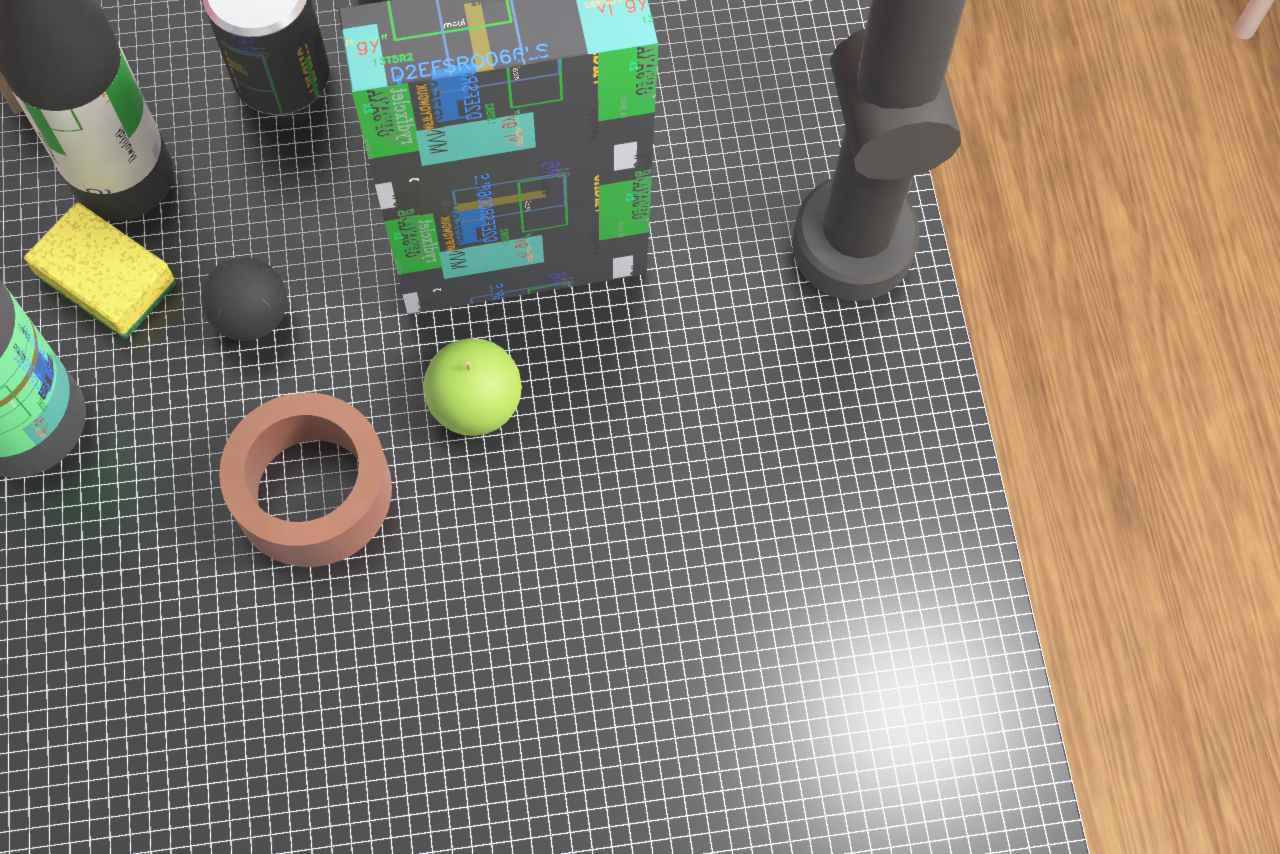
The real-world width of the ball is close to 5.7cm.
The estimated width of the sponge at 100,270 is 6.1cm.
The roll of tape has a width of 10.7cm.
